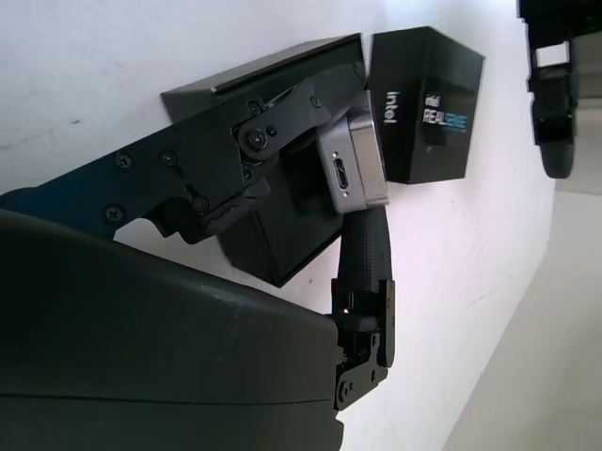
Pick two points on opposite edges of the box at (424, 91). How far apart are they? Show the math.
True span ≈ 8.7 cm
Opposite edges: (416, 182), (430, 29)
Apparent span = sqrt((430 - 416)^2 + (182 - 29)^2) = 154 px
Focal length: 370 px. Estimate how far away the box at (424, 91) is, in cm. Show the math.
Distance from the camera = focal length * true span / apparent span = 370 * 8.7 / 154 = 20.9 cm
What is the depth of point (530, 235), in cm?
66.6
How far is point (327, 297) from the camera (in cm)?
26.0
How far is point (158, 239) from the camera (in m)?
0.159
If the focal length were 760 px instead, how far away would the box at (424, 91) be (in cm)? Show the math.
Distance from the camera = focal length * true span / apparent span = 760 * 8.7 / 154 = 42.9 cm
